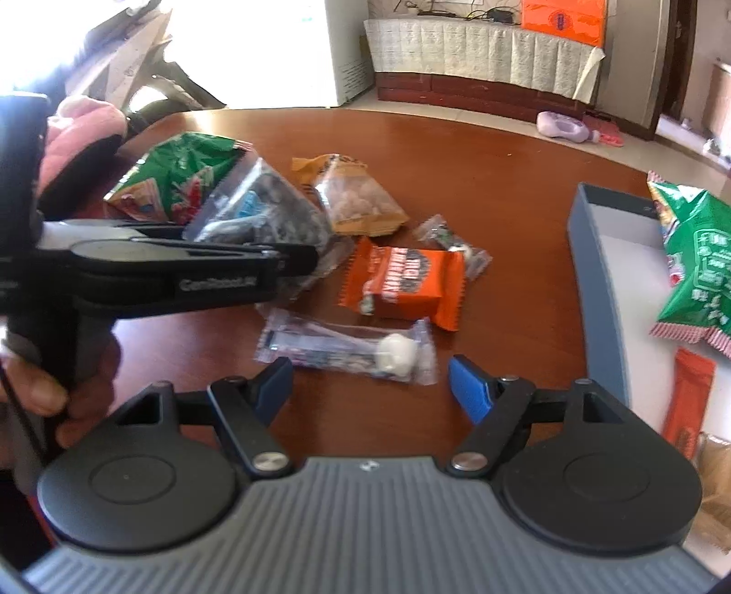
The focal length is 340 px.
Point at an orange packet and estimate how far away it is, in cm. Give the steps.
Position in the image: (405, 283)
Opposite edges: (348, 271), (463, 293)
Apparent span = √((463 - 348)² + (293 - 271)²) = 117 px
Physical span ≈ 6.6 cm
Depth = focal length × physical span / apparent span = 340 × 6.6 / 117 = 19.2 cm
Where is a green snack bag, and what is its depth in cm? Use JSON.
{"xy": [168, 184], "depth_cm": 21.8}
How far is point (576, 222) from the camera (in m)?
0.207
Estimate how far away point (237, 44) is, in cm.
155.7
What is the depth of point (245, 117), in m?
0.479
